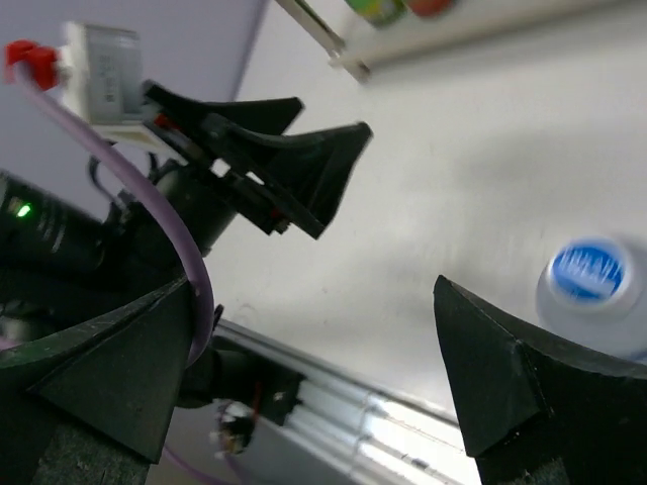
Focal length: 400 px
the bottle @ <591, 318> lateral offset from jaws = 12.1 cm right.
